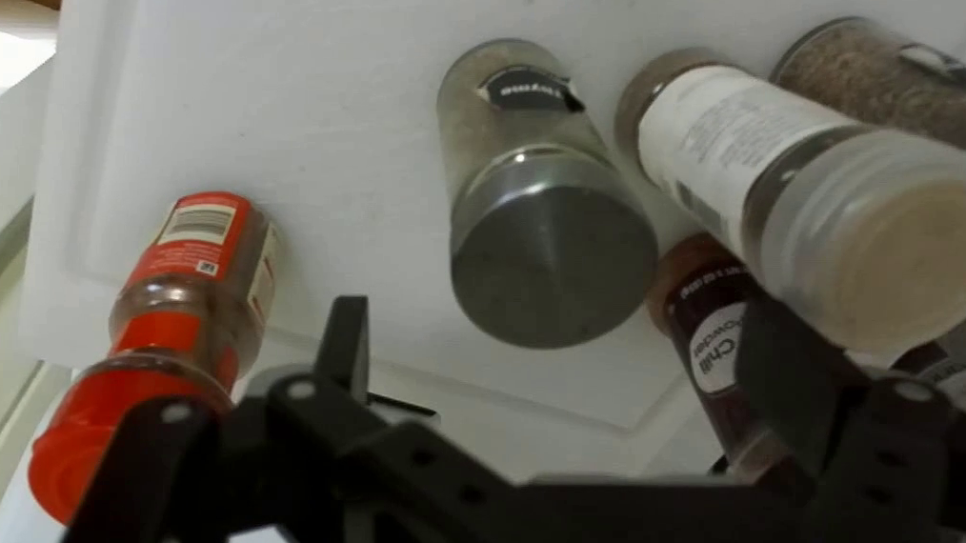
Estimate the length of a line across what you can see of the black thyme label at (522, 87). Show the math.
Real size ≈ 2.4 cm
Edge pixels: (479, 85), (572, 90)
Size in pixels = √((572 - 479)² + (90 - 85)²) = 93 px
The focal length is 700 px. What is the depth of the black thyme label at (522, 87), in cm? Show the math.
Depth = focal length × real size / size in pixels = 700 × 2.4 / 93 = 18.1 cm
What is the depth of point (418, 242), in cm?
26.0
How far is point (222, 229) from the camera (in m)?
0.223
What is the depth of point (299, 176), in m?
0.244
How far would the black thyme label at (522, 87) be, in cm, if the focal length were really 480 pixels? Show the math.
Depth = focal length × real size / size in pixels = 480 × 2.4 / 93 = 12.4 cm
